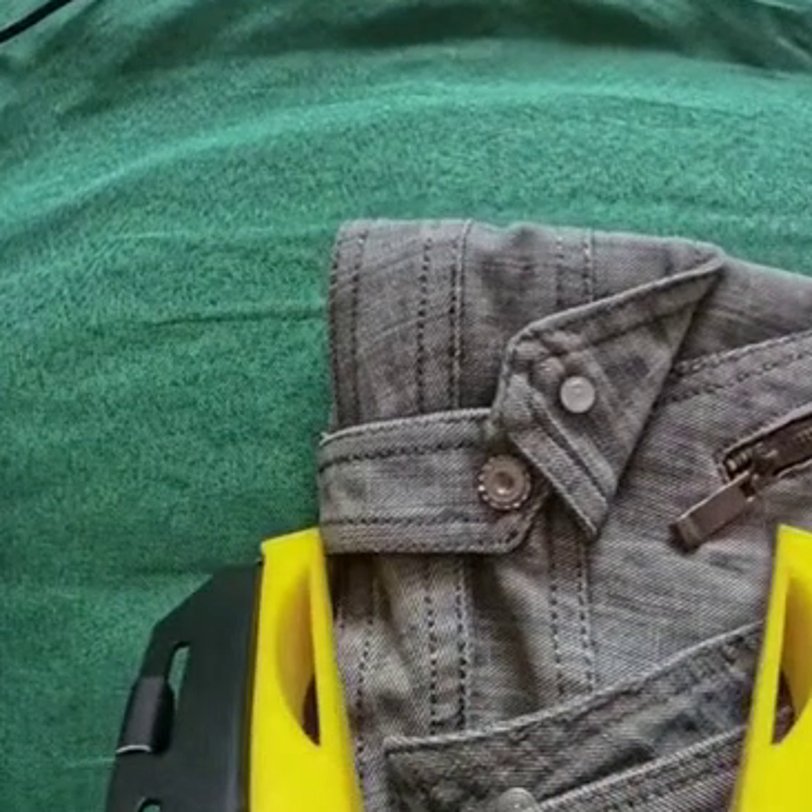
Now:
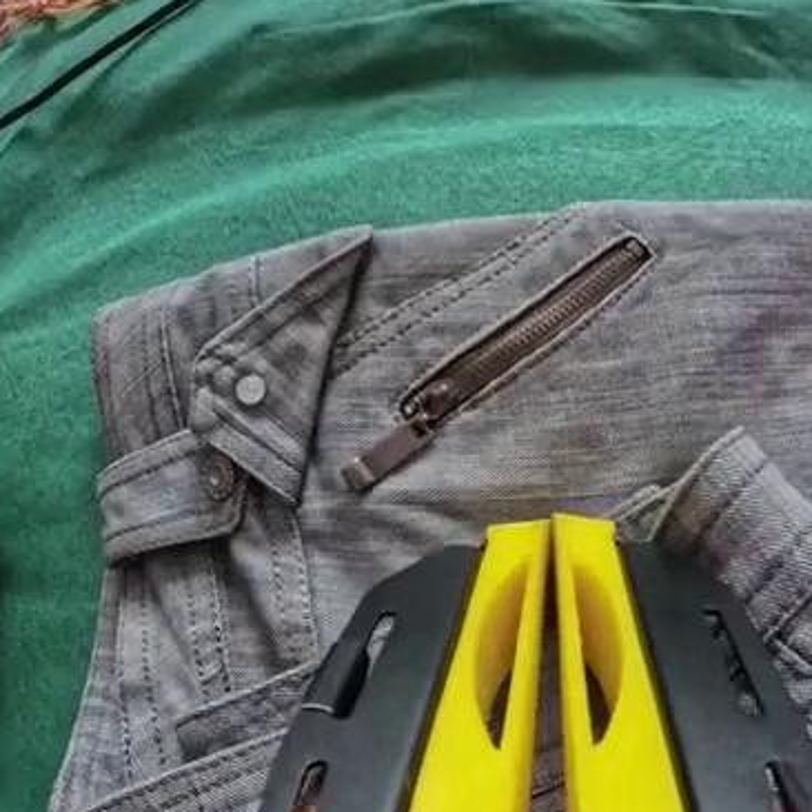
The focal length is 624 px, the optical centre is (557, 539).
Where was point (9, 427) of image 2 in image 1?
out of view
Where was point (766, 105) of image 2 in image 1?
[801, 98]
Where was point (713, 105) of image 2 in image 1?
[751, 93]
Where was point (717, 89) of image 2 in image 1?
[752, 77]
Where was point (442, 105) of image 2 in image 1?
[472, 62]
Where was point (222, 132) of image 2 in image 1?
[224, 71]
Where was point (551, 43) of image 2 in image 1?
[589, 10]
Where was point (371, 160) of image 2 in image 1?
[398, 112]
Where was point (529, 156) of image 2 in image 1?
[569, 124]
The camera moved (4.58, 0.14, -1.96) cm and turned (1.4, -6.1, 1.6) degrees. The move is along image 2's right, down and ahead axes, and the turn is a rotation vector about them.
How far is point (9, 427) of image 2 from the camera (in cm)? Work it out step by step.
In image 1: out of view, so can't triangulate
Estimated depth ≈ 27.5 cm
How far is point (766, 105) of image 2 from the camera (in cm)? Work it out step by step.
In image 1: (801, 98)
Lens distortion: too large to triangulate
Estimated depth ≈ 31.9 cm
